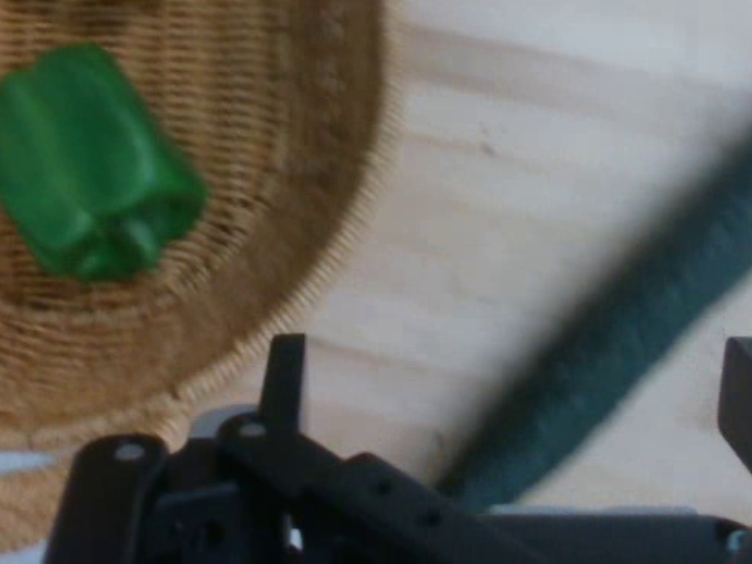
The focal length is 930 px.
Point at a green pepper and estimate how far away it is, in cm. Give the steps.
Position in the image: (99, 191)
Edges: (13, 73), (153, 266)
Apparent size = sqrt((153 - 13)^2 + (266 - 73)^2) = 238 px
Actual size ≈ 8.8 cm
Distance from the camera = focal length * actual size / apparent size = 930 * 8.8 / 238 = 34.4 cm
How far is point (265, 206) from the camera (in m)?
0.381
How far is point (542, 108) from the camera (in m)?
0.390
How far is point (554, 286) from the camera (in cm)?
37.7
